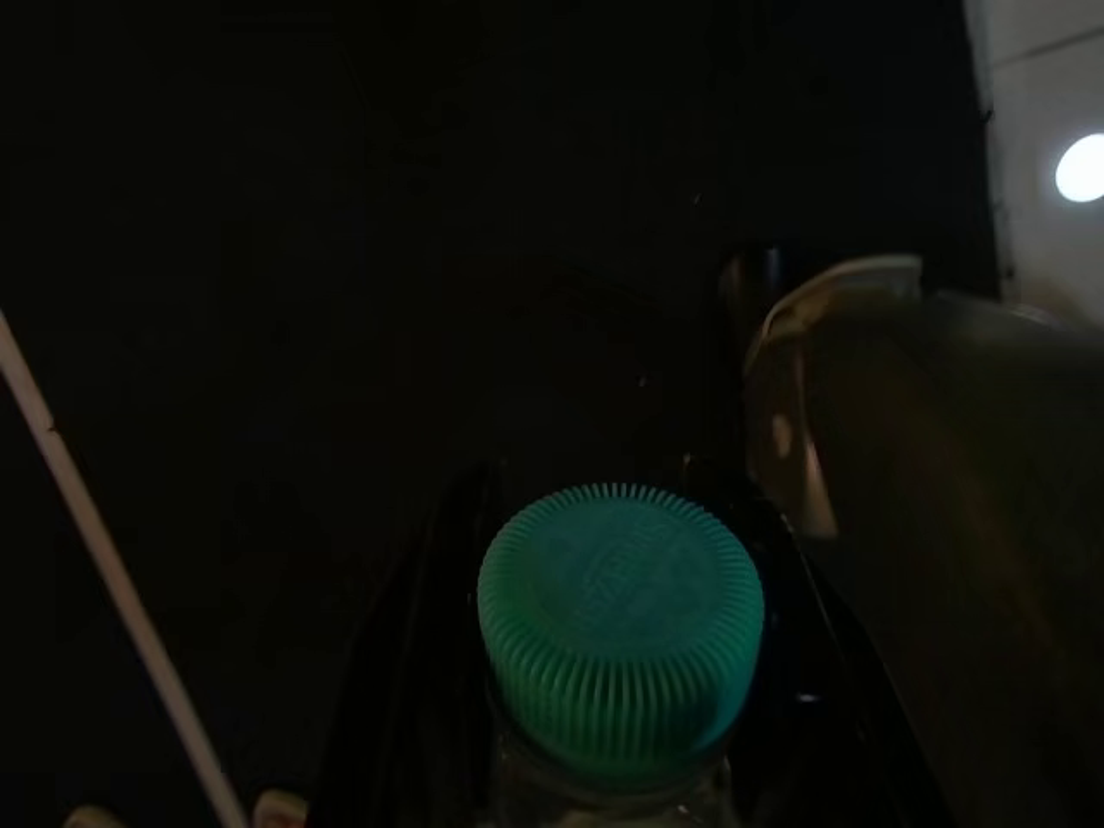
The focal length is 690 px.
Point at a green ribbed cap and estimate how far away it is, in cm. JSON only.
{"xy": [623, 595], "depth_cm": 6.8}
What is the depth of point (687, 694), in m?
0.063
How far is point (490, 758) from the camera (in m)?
0.072
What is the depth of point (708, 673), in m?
0.064
